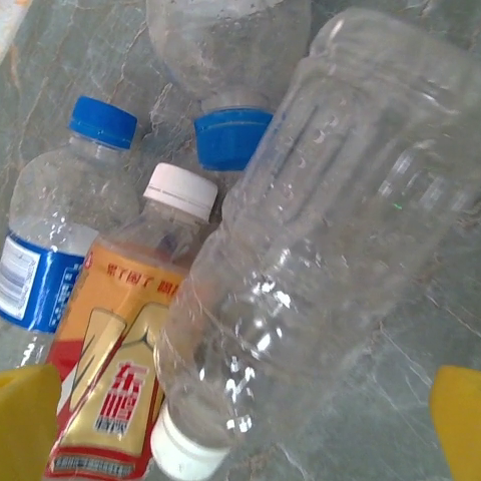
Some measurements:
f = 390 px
- Which direction, left or right, in the image should the white cap @ column 175, row 187 be carried to place it onto the blue-labelled bottle @ column 75, row 194?
= left
- With columns numbered from the left edge, is the column shift that would bring the blue-labelled bottle @ column 75, row 194 to the centre negative or positive?
= positive
